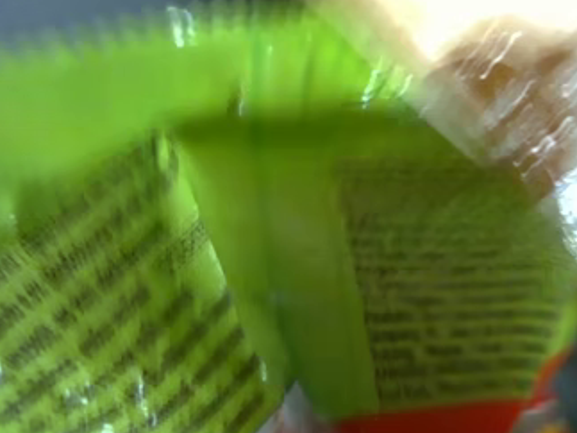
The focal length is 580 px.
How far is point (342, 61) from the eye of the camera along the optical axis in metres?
0.135

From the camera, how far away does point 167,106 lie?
142 millimetres

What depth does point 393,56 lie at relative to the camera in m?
0.133

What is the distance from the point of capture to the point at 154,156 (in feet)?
0.464

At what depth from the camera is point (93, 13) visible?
15.4cm

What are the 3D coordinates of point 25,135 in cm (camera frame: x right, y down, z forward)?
(-5.7, -1.8, 14.3)

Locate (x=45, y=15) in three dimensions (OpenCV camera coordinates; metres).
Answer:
(-0.057, -0.048, 0.155)

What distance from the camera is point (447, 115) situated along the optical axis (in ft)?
0.430

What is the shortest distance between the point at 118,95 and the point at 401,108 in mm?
64

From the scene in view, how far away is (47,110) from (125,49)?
2.2 centimetres

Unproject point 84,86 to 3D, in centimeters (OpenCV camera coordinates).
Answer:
(-4.5, -2.9, 14.3)

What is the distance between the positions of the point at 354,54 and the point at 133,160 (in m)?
0.056

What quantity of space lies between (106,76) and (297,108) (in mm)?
44

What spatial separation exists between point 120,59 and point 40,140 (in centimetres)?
2.5

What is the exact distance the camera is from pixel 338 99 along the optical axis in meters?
0.135

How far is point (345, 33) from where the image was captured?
135mm

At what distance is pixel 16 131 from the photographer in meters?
0.143
